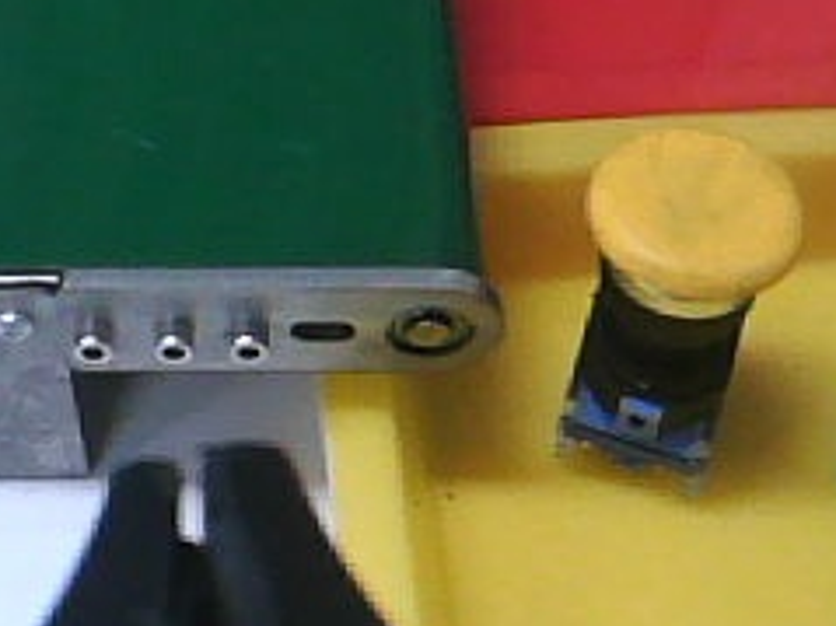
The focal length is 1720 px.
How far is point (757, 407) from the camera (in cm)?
36.9
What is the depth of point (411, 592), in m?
0.312
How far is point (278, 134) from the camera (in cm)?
33.4
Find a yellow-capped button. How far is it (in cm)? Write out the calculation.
Location: (697, 215)
Opposite edges: (589, 218), (799, 218)
Size in pixels = 799 - 589 = 210 px
Actual size ≈ 3.7 cm
Distance = focal length × actual size / size in pixels = 1720 × 3.7 / 210 = 30.3 cm
